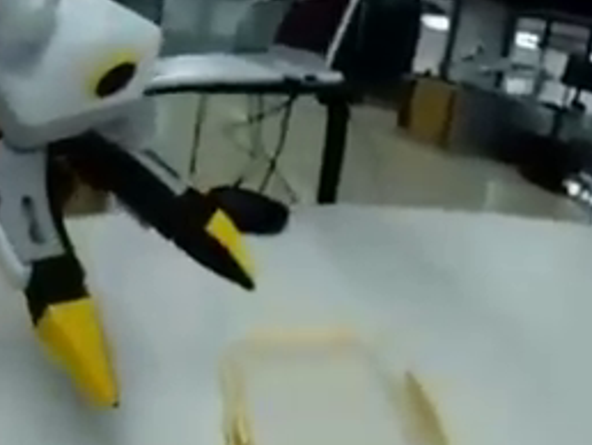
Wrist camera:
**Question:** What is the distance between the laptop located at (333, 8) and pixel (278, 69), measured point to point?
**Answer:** 0.112 metres.

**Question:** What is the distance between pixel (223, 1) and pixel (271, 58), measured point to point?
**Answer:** 4.571 metres.

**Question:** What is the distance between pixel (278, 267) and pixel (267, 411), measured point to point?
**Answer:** 0.182 metres.

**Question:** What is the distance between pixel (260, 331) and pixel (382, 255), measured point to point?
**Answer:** 0.188 metres.

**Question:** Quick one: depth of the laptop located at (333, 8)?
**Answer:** 0.608 metres.

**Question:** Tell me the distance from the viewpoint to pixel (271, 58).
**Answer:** 0.767 metres.

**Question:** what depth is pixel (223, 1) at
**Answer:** 4.751 metres.

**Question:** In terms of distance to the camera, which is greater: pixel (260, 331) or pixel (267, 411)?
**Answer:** Pixel (260, 331).

